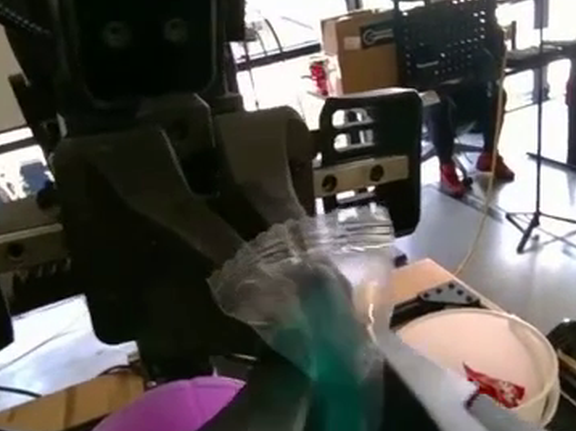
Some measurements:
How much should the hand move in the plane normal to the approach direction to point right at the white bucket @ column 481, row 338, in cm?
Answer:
16.8 right, then 19.5 down
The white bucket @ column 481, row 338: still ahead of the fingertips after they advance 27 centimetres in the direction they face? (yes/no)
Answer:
yes
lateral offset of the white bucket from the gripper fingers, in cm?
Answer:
16.8 right
